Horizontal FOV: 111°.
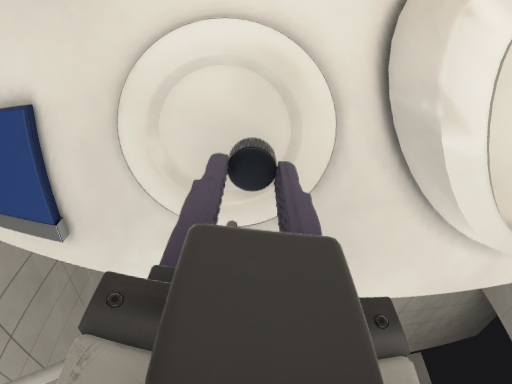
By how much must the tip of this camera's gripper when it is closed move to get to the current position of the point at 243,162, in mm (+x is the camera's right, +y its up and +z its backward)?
(-5, 4, 6)

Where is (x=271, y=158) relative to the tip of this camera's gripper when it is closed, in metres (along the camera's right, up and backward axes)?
(0.012, 0.006, 0.007)

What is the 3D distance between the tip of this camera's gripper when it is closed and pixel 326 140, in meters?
0.09

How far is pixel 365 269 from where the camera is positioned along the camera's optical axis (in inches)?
13.03

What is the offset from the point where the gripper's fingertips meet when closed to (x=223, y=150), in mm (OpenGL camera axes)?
(-27, 23, -71)

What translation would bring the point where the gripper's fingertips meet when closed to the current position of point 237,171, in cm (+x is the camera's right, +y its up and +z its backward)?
(-0.9, -0.2, 0.2)

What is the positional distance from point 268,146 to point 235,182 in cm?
3.2

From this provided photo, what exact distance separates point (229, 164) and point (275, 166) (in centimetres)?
2.9

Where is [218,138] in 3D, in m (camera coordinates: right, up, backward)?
(-0.034, 0.048, -0.233)

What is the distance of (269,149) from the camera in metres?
0.17

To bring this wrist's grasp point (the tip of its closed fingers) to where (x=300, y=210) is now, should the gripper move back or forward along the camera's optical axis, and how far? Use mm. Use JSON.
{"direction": "back", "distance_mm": 51}

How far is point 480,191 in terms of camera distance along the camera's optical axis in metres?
0.20

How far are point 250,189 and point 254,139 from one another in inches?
1.29

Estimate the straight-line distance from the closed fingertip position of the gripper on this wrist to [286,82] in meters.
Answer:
0.09

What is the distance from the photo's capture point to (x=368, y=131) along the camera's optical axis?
0.23m

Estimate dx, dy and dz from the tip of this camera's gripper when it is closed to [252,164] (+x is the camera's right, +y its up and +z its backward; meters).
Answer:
(0.000, 0.002, 0.005)

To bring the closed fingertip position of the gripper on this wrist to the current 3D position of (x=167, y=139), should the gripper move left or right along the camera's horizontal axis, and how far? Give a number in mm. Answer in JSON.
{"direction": "left", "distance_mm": 80}

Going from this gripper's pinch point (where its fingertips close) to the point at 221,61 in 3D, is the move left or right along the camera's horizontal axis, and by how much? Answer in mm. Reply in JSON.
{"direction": "left", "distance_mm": 25}

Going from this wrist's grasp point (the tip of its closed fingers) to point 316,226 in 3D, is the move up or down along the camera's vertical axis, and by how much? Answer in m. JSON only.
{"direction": "down", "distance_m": 0.029}

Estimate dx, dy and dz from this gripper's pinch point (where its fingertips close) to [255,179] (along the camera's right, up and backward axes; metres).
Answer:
(0.002, -0.007, 0.000)
